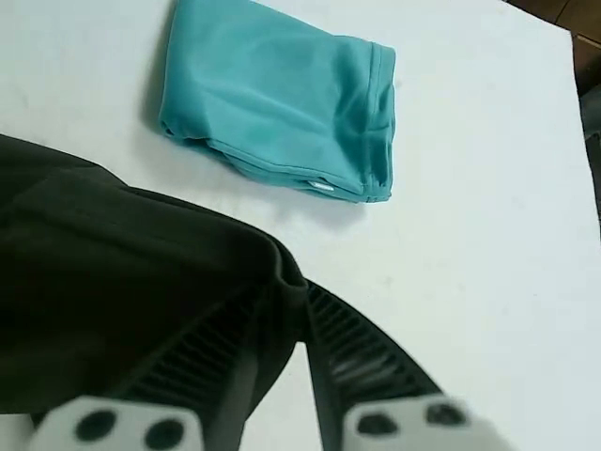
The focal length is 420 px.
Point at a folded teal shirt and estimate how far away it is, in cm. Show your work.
Pixel: (282, 102)
Endpoints: (164, 70), (395, 122)
Size in the image = √((395 − 164)² + (122 − 70)²) = 237 px
Physical size ≈ 15.6 cm
Distance = focal length × physical size ÷ size in the image = 420 × 15.6 ÷ 237 = 27.6 cm
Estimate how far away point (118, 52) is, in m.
0.276
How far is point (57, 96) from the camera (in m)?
0.254
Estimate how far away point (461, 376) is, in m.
0.324
